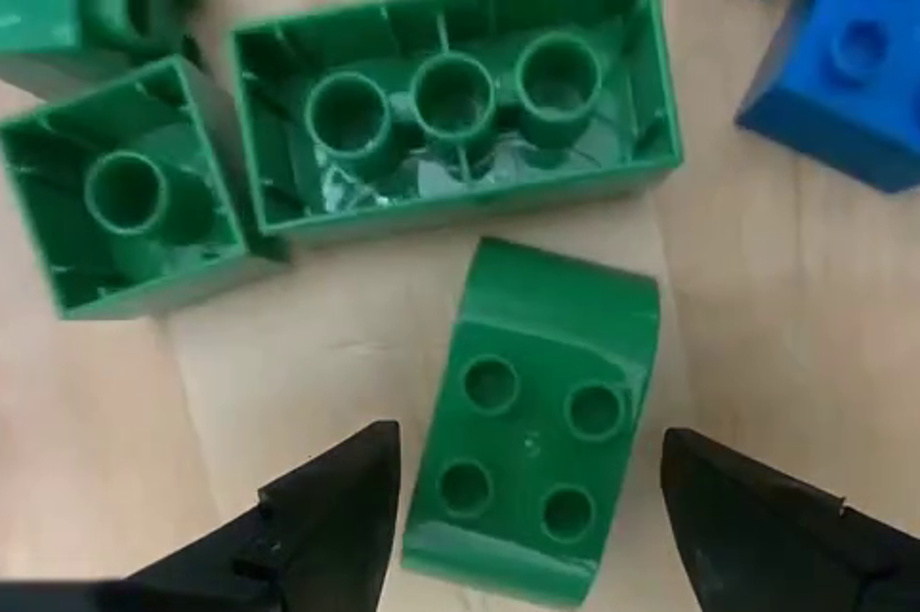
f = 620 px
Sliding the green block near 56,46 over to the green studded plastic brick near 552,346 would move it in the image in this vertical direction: down.
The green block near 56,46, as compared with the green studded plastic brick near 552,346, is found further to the left in the image.
